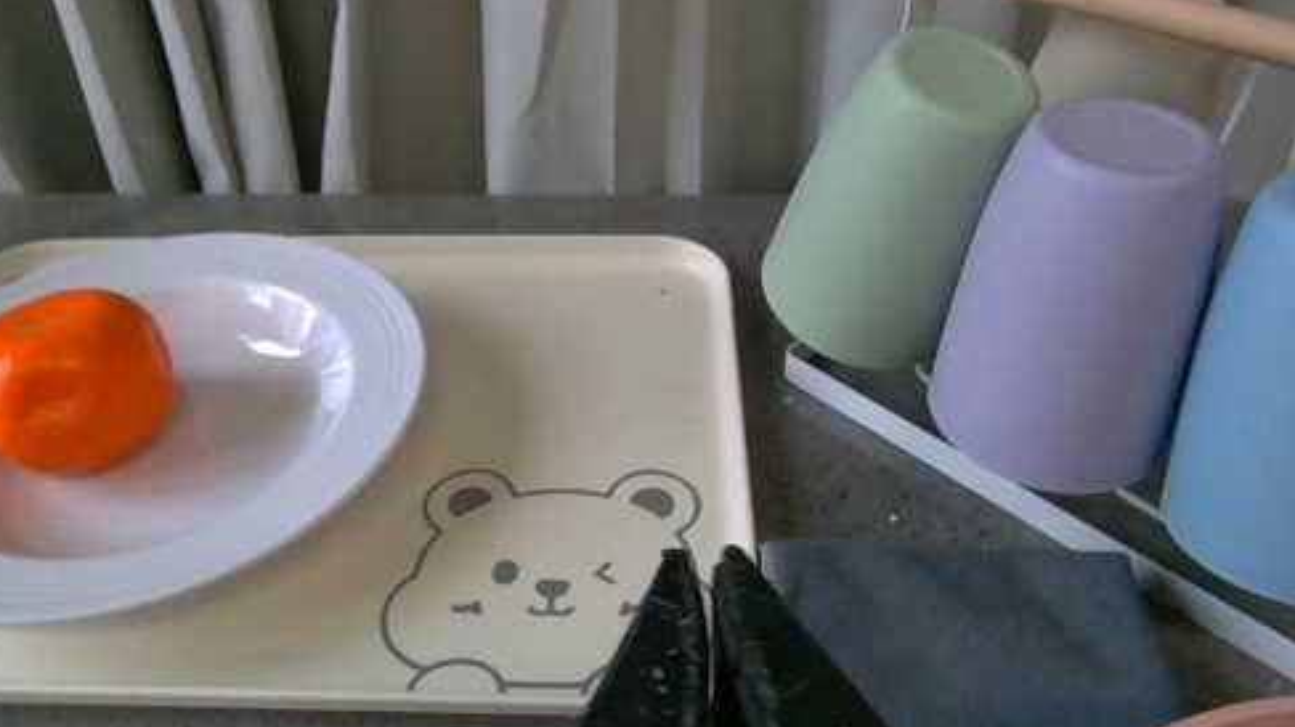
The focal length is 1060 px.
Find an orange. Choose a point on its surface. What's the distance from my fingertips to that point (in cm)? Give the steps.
Where the fingertips would meet: at (702, 578), depth ≈ 10.0 cm
Orange: at (67, 380), depth ≈ 38.2 cm
Ahead = object depth - fingertip depth = 38.2 - 10.0 = 28.2 cm
Right of the fingertips ≈ -20.8 cm
Down from the fingertips ≈ -0.8 cm
Total distance = sqrt(ahead^2 + right^2 + down^2) = sqrt(28.2^2 + (-20.8)^2 + (-0.8)^2) = 35.1 cm
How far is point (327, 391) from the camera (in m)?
0.440
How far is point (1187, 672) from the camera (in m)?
0.332
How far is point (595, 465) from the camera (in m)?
0.415
